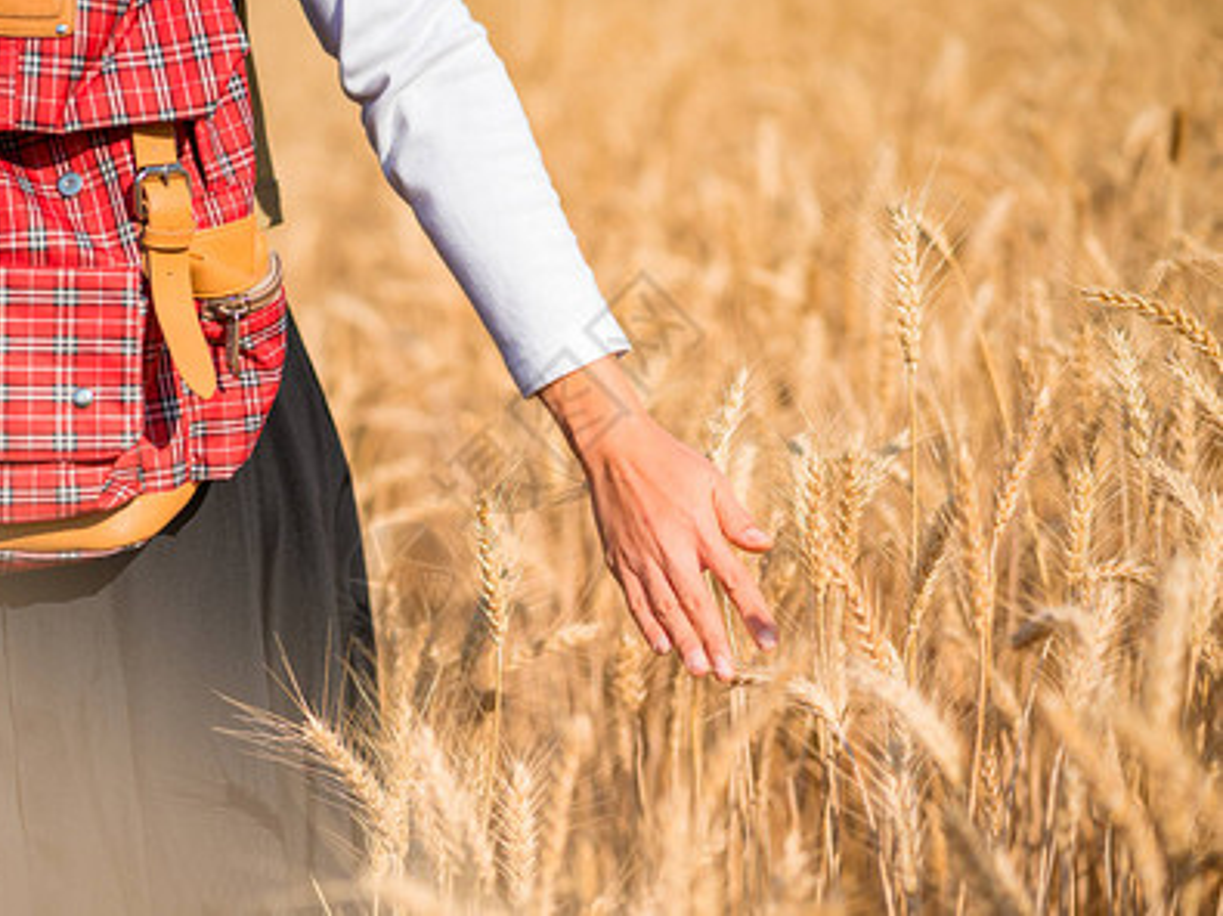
**What's the camera depth reading for the shirt sleeve cuff at column 565, row 354?
[A] 3.22 meters [B] 1.09 meters [C] 1.56 meters [D] 2.24 meters**
C

**From the viewpoint of this shot, is pixel column 17, row 153 under 2.9 meters away?
[A] Yes [B] No**
A

**Is pixel column 32, row 459 less than 2.8 meters away from where the picture was taken?
[A] Yes [B] No**
A

**Tell me how far into the scene pixel column 85, row 533 sits, measured from the camera.
[A] 5.43 meters [B] 2.91 meters [C] 1.56 meters [D] 0.84 meters**
C

**How far from the camera would you say pixel column 512, row 292 is?
[A] 0.93 meters [B] 1.57 meters**
B

**Distance, the shirt sleeve cuff at column 565, row 354 to pixel column 32, row 459?
[A] 0.37 meters [B] 0.64 meters [C] 0.13 meters [D] 0.22 meters**
A

